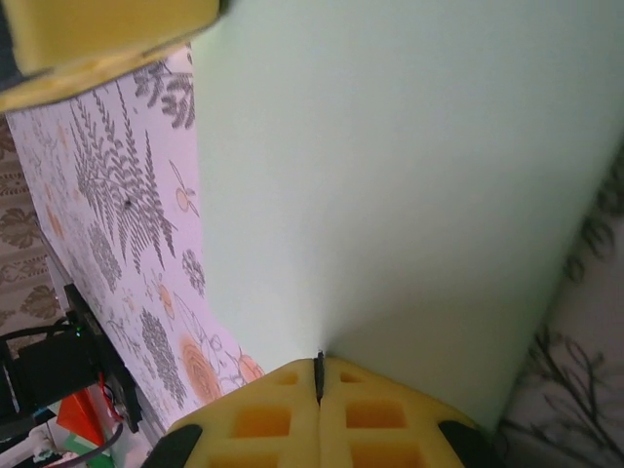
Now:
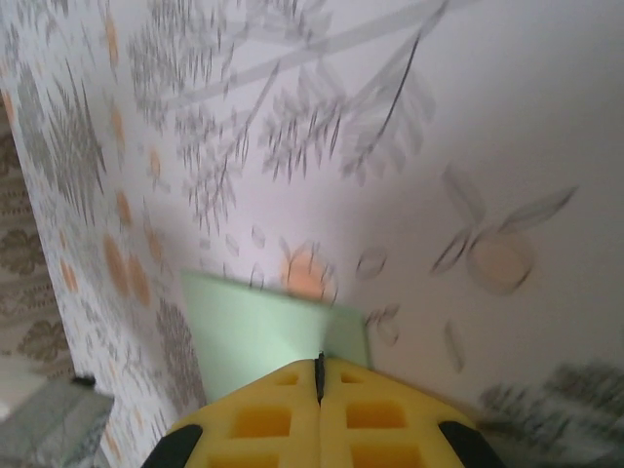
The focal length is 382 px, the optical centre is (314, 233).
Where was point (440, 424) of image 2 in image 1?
on the gripper
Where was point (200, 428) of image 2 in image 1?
on the gripper
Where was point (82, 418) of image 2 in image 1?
out of view
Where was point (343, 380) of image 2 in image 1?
on the gripper
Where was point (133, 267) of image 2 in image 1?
out of view
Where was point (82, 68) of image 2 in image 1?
out of view
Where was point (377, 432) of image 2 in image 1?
on the gripper
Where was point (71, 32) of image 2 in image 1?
out of view
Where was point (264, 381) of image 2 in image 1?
on the gripper
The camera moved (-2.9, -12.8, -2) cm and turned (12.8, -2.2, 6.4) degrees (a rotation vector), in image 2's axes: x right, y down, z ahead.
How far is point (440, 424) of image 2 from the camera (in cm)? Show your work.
In image 1: it moves with the camera, so can't triangulate
Estimated depth ≈ 6.2 cm
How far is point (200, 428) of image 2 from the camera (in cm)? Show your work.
In image 1: it moves with the camera, so can't triangulate
Estimated depth ≈ 6.2 cm
